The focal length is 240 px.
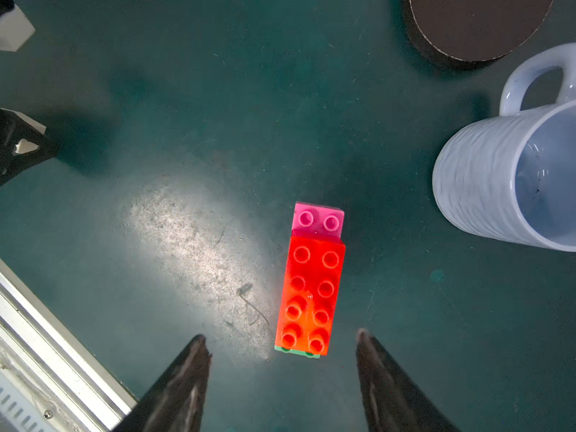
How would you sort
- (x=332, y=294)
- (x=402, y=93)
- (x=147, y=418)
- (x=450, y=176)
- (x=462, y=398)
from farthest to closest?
(x=462, y=398)
(x=402, y=93)
(x=450, y=176)
(x=332, y=294)
(x=147, y=418)

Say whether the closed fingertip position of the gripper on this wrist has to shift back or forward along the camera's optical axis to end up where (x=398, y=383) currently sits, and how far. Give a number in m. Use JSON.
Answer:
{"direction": "back", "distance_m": 0.023}

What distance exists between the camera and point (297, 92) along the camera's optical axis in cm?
24.7

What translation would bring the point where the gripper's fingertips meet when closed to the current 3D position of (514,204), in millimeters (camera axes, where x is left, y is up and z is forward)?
(-150, 56, 68)

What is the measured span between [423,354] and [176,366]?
27.8 centimetres

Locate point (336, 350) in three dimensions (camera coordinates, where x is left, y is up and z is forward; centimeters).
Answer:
(-5.2, -13.8, 27.2)

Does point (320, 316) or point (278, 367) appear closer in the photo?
point (320, 316)

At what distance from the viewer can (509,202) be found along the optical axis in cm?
16.6

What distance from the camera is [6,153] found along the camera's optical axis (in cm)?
17.4

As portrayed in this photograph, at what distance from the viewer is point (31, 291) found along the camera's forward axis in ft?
0.895

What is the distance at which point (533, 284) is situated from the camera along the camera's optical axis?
26.0cm

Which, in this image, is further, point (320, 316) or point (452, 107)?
point (452, 107)

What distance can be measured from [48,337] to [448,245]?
45.9 cm

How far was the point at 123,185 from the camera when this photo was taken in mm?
258

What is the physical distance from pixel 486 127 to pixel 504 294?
16.5 centimetres

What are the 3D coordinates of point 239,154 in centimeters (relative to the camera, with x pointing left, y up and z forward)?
(5.2, 6.1, 25.3)

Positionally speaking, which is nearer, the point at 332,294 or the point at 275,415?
the point at 332,294

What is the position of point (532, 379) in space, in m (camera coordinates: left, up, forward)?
(-0.255, -0.160, 0.270)

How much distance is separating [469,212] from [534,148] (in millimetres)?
99

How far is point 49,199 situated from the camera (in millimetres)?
261

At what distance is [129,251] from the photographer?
0.265 meters

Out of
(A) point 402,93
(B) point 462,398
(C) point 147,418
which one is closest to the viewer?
(C) point 147,418

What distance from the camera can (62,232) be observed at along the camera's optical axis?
0.869 ft

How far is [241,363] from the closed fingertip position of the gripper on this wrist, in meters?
0.215

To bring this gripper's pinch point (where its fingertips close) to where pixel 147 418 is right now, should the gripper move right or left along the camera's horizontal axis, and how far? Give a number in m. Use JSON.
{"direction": "left", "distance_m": 0.034}

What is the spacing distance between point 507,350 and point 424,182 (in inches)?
7.35

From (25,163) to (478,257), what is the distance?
1.417ft
